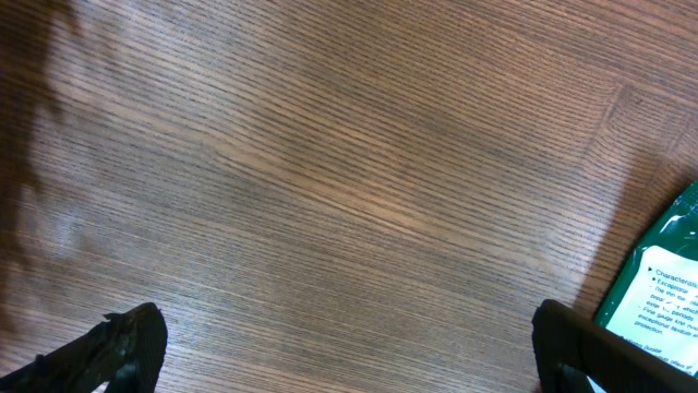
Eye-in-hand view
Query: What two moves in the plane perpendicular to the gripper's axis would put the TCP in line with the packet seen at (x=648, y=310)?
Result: 153 mm right, 58 mm down
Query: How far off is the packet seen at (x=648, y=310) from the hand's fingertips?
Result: 176 mm
